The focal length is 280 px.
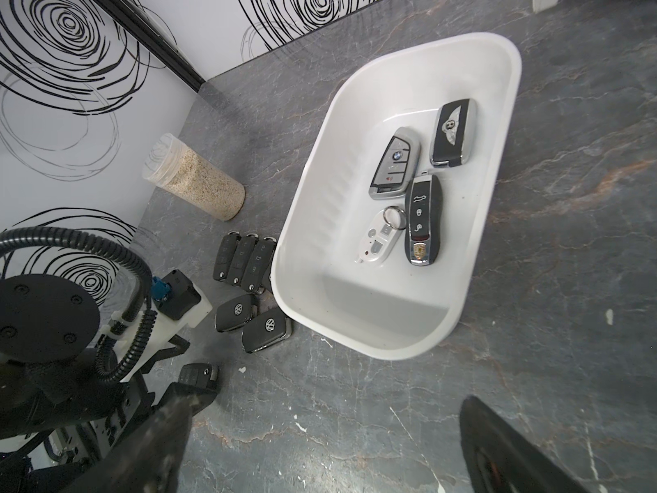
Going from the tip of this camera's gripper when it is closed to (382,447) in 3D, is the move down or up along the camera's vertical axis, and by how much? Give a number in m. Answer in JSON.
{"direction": "down", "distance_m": 0.095}

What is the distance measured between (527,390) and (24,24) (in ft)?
3.013

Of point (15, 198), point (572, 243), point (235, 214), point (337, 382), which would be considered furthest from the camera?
point (15, 198)

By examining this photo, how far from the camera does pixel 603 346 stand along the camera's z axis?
170mm

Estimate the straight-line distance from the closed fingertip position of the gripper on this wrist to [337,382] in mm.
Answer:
170

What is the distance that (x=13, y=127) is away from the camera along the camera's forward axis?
515 mm

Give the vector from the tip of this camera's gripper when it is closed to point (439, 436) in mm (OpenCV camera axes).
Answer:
(80, 76, 103)

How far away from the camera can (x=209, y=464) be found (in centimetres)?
29.8

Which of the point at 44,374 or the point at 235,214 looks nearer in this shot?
the point at 44,374

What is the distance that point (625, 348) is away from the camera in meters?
0.165

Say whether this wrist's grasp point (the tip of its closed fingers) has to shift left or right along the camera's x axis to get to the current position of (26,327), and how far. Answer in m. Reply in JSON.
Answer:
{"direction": "left", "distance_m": 0.174}

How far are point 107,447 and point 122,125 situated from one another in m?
0.661

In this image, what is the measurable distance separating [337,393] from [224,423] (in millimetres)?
149

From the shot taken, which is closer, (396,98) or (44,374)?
(44,374)

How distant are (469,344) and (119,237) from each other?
76.2cm

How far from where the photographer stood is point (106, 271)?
64.5cm

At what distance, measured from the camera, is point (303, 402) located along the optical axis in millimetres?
264

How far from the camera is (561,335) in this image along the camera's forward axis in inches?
7.16

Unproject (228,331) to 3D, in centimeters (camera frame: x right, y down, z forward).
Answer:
(-12.9, 10.1, 35.1)

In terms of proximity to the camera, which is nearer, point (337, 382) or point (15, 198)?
point (337, 382)

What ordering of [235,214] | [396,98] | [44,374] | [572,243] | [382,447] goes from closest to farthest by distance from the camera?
1. [44,374]
2. [572,243]
3. [382,447]
4. [396,98]
5. [235,214]

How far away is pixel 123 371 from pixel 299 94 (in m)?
0.412

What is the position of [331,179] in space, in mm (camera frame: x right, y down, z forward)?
(3, -67, 297)

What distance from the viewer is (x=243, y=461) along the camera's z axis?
0.909 ft

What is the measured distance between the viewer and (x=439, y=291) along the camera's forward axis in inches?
8.99

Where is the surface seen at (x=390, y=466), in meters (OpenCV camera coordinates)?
(0.047, 0.154, 0.209)

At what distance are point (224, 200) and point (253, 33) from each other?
402 mm
